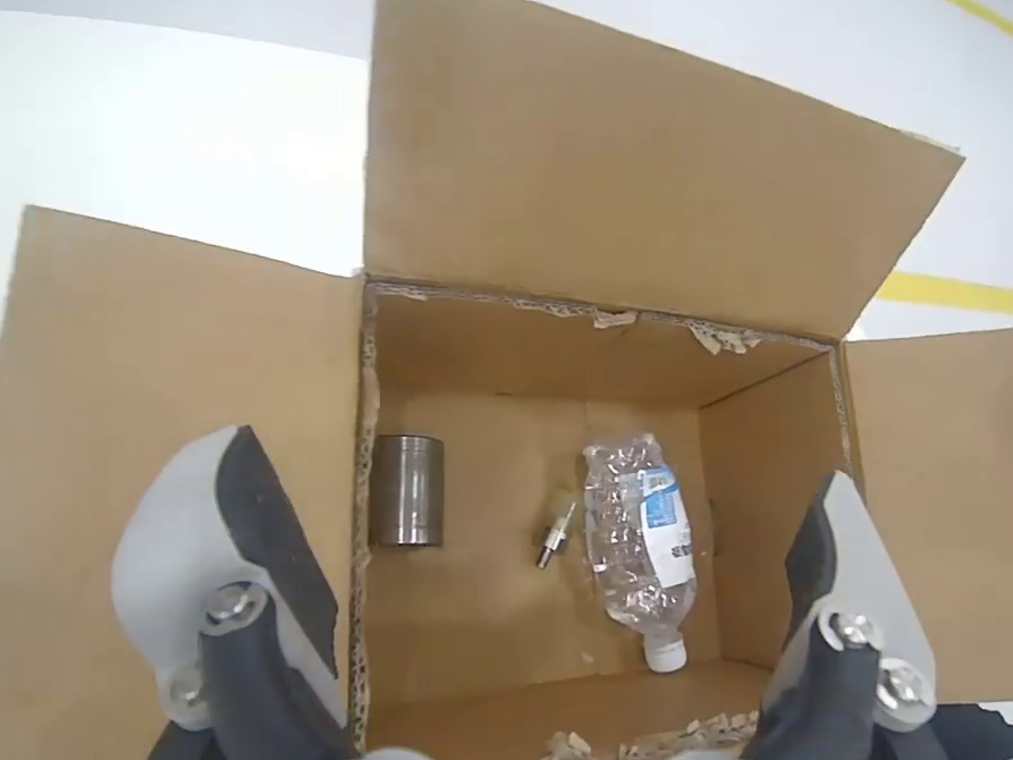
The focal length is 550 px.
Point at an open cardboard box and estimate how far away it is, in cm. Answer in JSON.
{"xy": [609, 162], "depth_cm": 23.9}
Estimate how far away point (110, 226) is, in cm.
19.3
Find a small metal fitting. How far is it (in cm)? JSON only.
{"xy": [553, 538], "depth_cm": 40.9}
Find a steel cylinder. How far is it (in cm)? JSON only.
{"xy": [407, 490], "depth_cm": 35.3}
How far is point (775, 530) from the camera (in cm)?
40.5
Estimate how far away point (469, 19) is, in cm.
19.0
